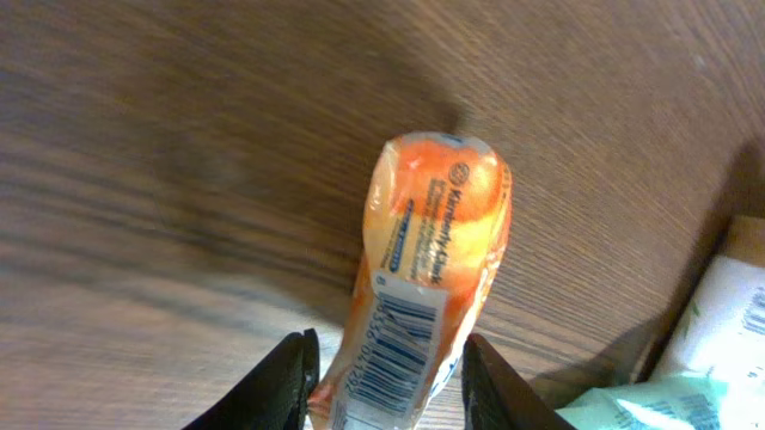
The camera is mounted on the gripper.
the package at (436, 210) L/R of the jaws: right
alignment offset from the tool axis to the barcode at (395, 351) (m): 0.004 right, 0.002 up
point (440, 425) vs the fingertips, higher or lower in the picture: lower
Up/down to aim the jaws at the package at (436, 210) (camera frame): up
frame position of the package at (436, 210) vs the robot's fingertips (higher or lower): higher
